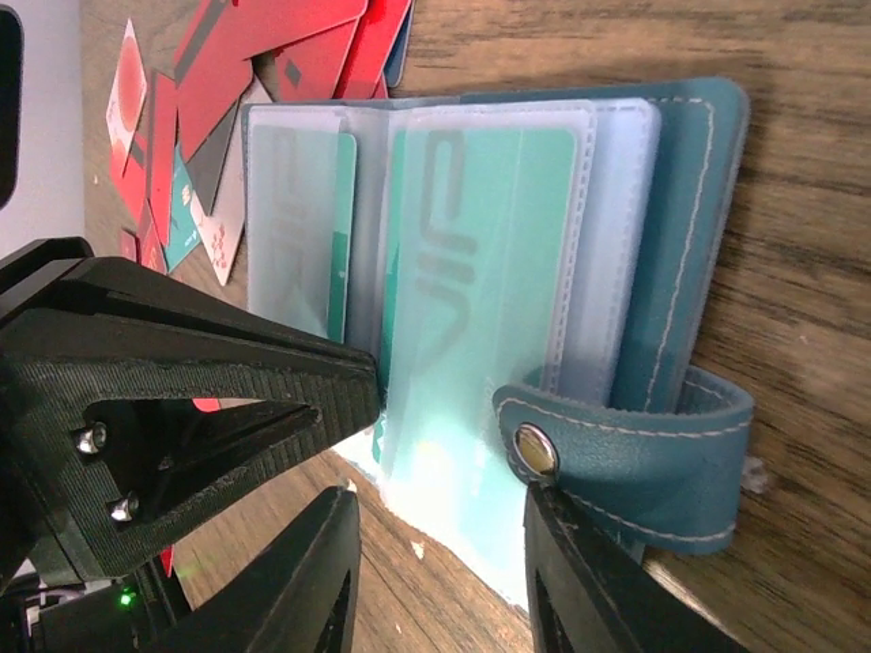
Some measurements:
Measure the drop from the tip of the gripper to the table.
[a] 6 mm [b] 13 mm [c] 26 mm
c
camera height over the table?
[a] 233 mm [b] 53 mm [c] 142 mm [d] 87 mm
d
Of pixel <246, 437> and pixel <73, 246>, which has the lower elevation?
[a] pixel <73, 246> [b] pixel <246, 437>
b
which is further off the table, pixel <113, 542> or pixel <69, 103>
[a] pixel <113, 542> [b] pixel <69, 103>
a
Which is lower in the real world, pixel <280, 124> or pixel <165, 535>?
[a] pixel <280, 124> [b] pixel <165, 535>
a
